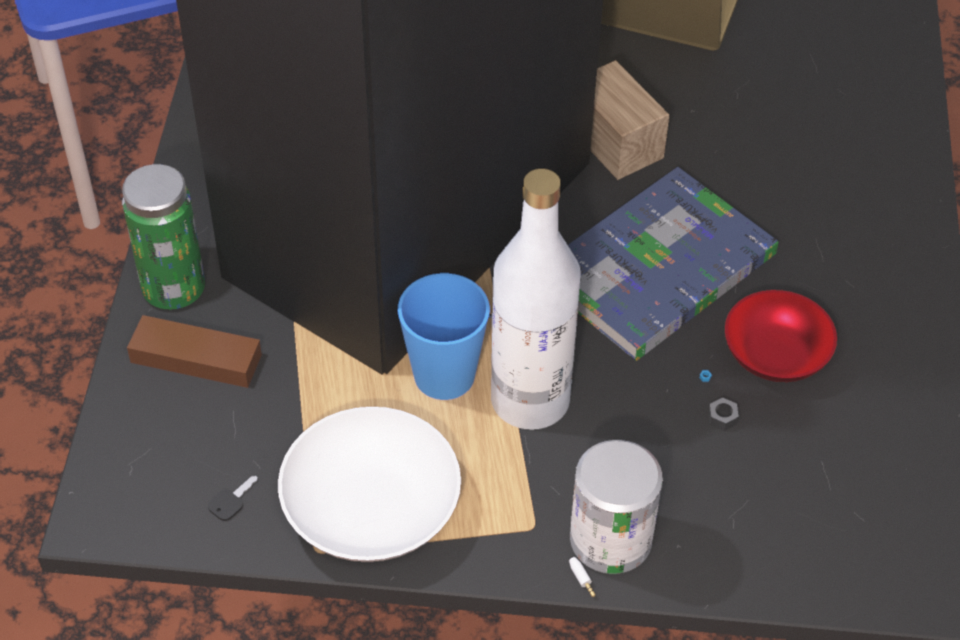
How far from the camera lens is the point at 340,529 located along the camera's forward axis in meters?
1.59

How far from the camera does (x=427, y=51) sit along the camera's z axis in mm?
1455

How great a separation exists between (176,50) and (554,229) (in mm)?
1973

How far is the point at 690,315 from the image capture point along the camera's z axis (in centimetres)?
174.8

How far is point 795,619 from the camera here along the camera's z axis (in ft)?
5.07

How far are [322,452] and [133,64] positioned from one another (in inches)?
71.99

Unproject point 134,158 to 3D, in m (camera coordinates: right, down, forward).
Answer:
(-0.614, -0.287, 3.132)

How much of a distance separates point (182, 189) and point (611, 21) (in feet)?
1.97

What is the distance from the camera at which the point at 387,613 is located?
256.9cm

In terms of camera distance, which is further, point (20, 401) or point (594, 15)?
point (20, 401)

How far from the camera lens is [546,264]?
1504mm

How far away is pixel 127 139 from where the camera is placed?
10.369 feet

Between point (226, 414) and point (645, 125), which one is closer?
point (226, 414)

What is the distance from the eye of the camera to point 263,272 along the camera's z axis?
1717 mm

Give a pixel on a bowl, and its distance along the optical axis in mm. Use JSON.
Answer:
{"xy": [780, 335], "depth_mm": 1737}

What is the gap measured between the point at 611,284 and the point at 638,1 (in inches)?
14.60

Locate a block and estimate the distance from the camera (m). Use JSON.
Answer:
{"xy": [194, 351], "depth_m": 1.693}

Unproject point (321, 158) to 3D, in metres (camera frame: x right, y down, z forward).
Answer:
(-0.136, -0.139, 1.515)

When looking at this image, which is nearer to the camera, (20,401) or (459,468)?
(459,468)
